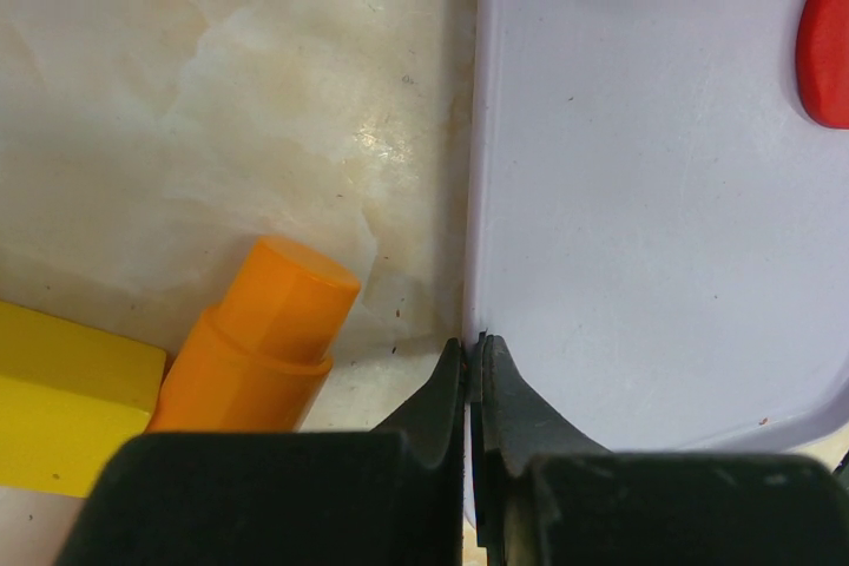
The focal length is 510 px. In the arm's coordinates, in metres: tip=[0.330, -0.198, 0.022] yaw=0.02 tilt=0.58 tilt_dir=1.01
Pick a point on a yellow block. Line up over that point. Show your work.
Yellow block: at (65, 380)
Spot straight below the gripper: (470, 337)
Offset right in the picture ≈ -0.092 m
Offset up in the picture ≈ 0.020 m (as if seen from straight overhead; perspective puts the point's pixel below the landing spot)
Picture right, in the arm's axes = (cos(yaw), sin(yaw)) = (cos(0.02), sin(0.02)) = (1.000, 0.020)
Picture up, in the arm's axes = (-sin(yaw), cos(yaw)) = (-0.020, 1.000)
Move = offset right × picture right + offset up × picture up = -0.092 × (1.000, 0.020) + 0.020 × (-0.020, 1.000) = (-0.092, 0.018) m
Target = tip + move = (0.330, -0.198) + (-0.092, 0.018) = (0.238, -0.180) m
Length of the move = √((-0.092)² + 0.018²) = 0.094 m
Already lined up (within 0.02 m)? 0.094 ≥ 0.02, so no
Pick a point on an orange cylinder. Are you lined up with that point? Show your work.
Orange cylinder: at (252, 362)
Spot straight below the gripper: (470, 337)
Offset right in the picture ≈ -0.057 m
Offset up in the picture ≈ 0.019 m (as if seen from straight overhead; perspective puts the point's pixel below the landing spot)
Picture right, in the arm's axes = (cos(yaw), sin(yaw)) = (cos(0.02), sin(0.02)) = (1.000, 0.020)
Picture up, in the arm's axes = (-sin(yaw), cos(yaw)) = (-0.020, 1.000)
Move = offset right × picture right + offset up × picture up = -0.057 × (1.000, 0.020) + 0.019 × (-0.020, 1.000) = (-0.057, 0.018) m
Target = tip + move = (0.330, -0.198) + (-0.057, 0.018) = (0.273, -0.180) m
Length of the move = √((-0.057)² + 0.018²) = 0.060 m
Lined up (within 0.02 m)? 0.060 ≥ 0.02, so no
